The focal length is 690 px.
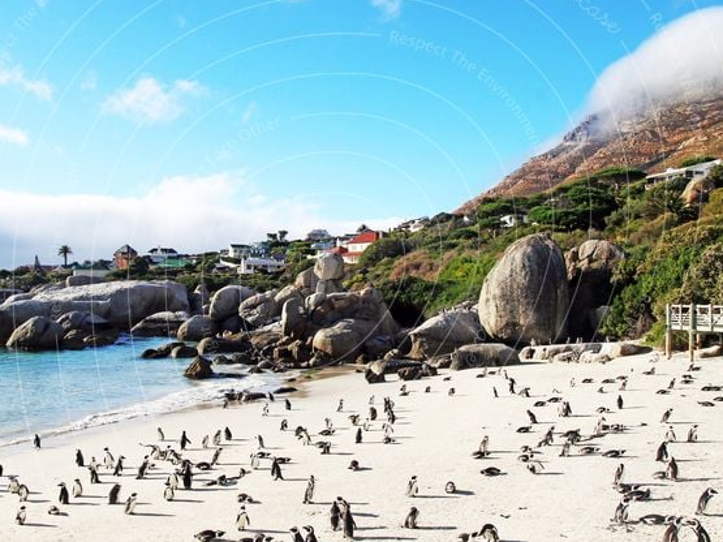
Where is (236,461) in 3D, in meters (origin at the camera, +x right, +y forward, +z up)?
(-3.34, 18.00, -5.09)

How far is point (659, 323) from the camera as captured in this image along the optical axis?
33.6 meters

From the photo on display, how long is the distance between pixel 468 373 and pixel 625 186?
43.5 meters

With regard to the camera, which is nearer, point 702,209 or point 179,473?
point 179,473

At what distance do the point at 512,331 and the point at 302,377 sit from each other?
40.1 ft

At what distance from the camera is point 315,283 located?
53.3 m

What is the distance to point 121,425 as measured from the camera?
24653 mm

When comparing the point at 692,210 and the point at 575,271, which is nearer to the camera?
the point at 575,271

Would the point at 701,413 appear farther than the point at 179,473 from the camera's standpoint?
Yes

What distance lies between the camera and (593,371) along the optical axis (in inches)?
1145

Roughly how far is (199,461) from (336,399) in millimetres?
11279

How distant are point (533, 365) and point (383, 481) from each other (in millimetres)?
19556

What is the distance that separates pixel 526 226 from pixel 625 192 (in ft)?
30.3

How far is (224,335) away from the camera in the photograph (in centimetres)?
5443

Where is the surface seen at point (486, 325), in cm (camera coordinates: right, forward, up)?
(727, 4075, -320)

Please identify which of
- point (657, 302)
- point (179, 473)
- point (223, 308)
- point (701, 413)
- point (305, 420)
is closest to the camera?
point (179, 473)

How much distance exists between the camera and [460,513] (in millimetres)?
12519

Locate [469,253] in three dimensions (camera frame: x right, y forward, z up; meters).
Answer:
(8.99, 58.66, 1.41)

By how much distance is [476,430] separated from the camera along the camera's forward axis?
19871 mm

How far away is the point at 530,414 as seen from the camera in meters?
20.1

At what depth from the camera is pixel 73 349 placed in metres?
52.0

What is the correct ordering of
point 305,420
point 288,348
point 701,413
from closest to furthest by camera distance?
1. point 701,413
2. point 305,420
3. point 288,348

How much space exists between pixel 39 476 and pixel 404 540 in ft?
35.5
